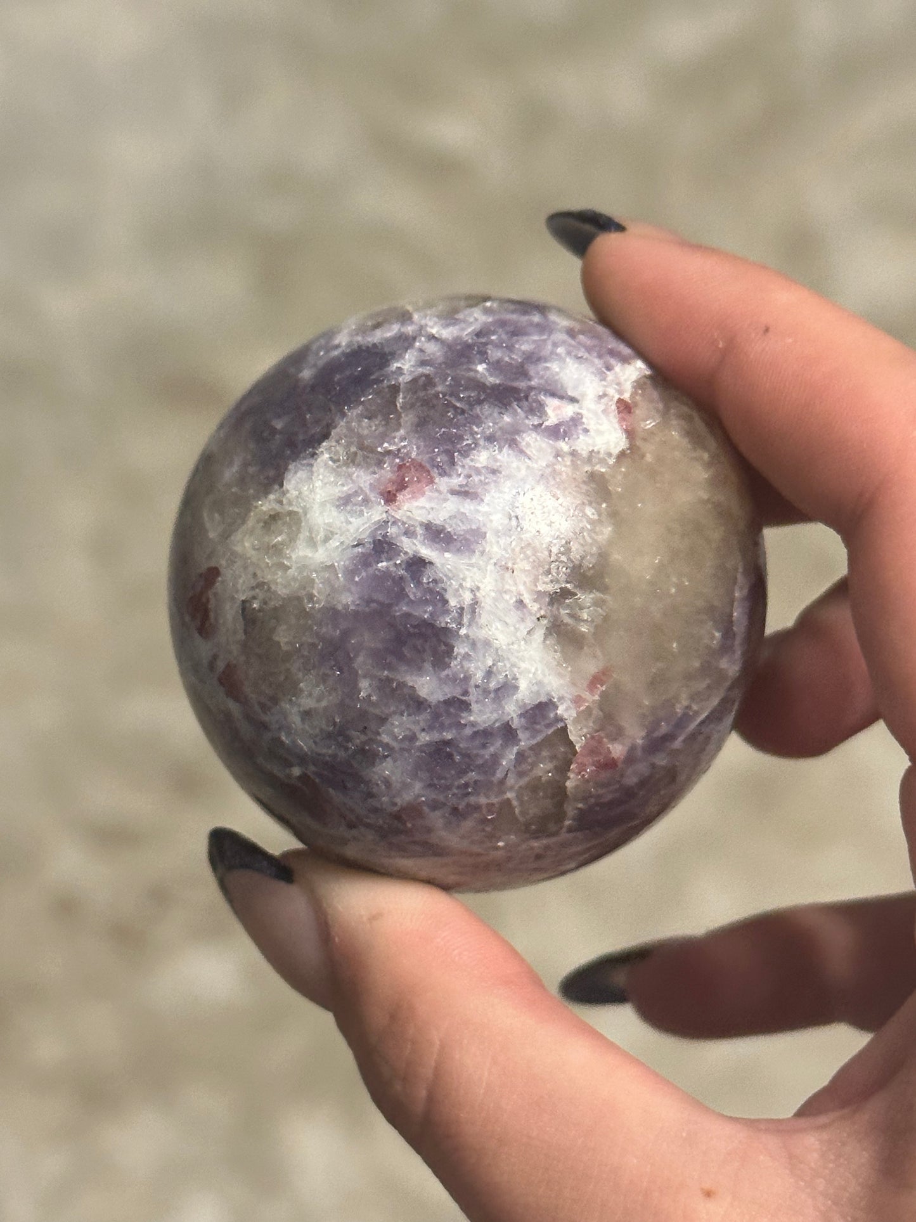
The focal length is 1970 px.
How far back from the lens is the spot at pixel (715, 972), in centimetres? 26.7 cm
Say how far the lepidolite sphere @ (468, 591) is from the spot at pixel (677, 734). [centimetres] 2.8 cm
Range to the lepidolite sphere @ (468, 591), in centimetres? 19.2 cm
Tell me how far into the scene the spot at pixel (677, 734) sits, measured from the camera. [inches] 8.0 in
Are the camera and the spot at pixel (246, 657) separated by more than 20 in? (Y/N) N
